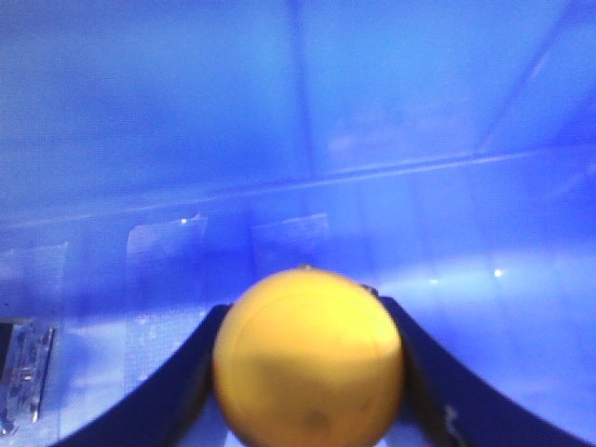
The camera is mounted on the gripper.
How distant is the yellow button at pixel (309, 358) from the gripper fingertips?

~3.0 centimeters.

